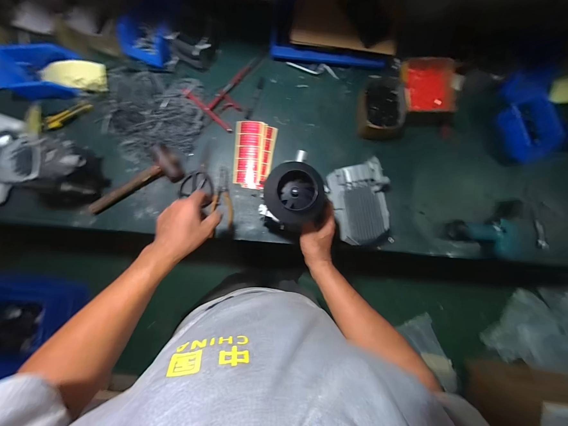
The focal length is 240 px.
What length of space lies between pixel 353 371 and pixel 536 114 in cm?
103.4

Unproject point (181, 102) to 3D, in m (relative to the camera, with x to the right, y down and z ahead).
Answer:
(-0.299, -0.321, 0.709)

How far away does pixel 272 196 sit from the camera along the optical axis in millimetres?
403

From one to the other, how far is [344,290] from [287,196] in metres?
0.201

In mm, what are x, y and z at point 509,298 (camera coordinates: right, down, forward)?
(1326, 505, 1430)

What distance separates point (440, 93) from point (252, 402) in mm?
859

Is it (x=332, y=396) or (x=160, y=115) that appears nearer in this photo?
(x=332, y=396)

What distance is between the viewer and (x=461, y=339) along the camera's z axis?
4.783 ft

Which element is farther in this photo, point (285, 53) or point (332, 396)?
point (285, 53)

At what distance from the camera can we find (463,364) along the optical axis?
57.32 inches

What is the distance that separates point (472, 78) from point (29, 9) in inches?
50.93

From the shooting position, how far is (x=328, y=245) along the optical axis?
1.616ft

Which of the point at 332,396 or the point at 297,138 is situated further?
the point at 297,138

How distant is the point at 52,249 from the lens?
3.601 feet

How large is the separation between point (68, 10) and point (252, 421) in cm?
102.9

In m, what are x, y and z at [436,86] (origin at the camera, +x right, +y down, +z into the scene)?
(0.439, -0.363, 0.698)

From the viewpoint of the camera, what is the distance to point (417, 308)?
4.692 feet

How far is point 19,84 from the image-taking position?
0.663 m

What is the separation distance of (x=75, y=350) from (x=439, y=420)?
0.393m

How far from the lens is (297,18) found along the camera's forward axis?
700 mm

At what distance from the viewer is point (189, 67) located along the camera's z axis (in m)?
0.732
